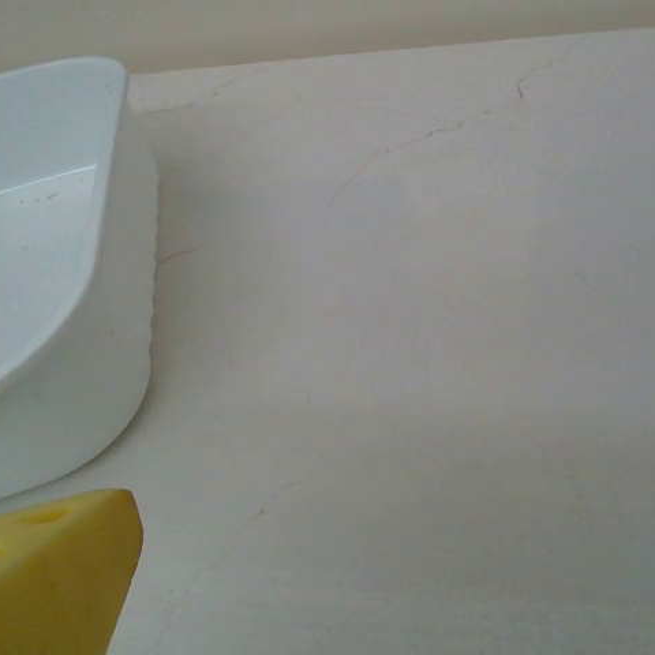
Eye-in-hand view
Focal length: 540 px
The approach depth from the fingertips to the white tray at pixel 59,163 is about 264 mm.
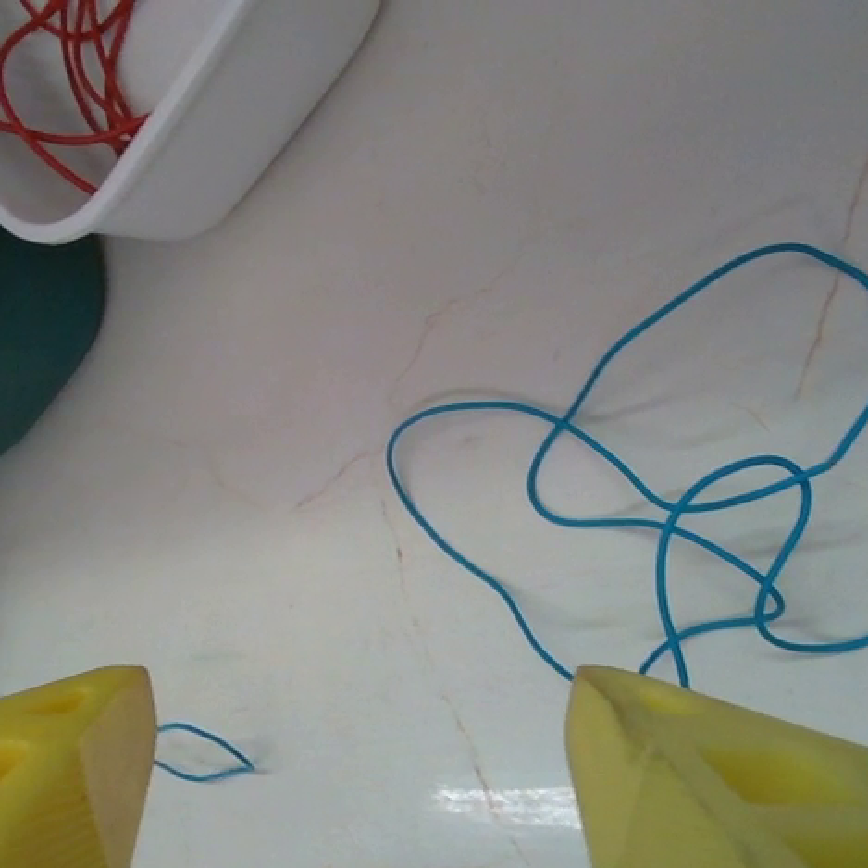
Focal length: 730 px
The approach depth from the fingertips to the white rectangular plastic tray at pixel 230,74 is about 155 mm.
